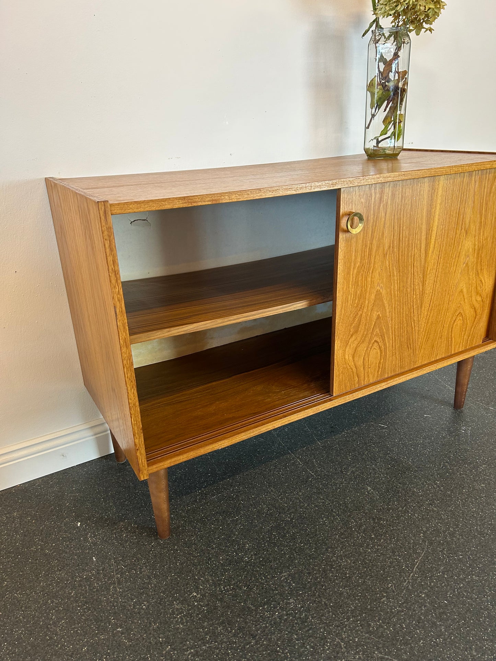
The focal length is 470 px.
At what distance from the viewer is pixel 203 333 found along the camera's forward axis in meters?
1.29

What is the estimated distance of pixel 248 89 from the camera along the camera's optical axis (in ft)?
3.77

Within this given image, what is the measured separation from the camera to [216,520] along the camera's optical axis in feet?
3.28

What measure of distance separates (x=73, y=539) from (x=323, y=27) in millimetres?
1348

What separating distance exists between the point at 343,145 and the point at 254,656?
4.04 ft

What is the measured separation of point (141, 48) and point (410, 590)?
1.19 meters

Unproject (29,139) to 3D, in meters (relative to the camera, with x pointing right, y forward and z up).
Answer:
(-0.44, 0.95, 0.38)

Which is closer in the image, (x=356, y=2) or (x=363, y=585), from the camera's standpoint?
(x=363, y=585)

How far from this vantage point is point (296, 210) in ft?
4.39

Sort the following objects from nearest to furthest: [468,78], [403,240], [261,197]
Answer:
[261,197], [403,240], [468,78]

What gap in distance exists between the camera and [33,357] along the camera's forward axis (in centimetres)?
108

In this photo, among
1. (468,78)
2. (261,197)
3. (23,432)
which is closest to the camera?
(261,197)

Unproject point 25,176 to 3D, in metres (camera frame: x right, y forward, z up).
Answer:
(-0.45, 0.96, 0.31)

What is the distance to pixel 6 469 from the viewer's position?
43.5 inches

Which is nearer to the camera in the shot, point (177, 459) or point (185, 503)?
point (177, 459)

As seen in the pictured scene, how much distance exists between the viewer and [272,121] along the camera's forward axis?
3.96 feet

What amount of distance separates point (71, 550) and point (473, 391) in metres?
1.18

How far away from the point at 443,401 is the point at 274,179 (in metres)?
0.89

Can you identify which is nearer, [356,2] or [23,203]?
[23,203]

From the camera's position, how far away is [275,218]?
131 cm

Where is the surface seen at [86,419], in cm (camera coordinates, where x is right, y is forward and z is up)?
(-41, 120, -23)

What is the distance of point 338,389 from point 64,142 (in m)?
0.77

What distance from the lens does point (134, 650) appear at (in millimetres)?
751
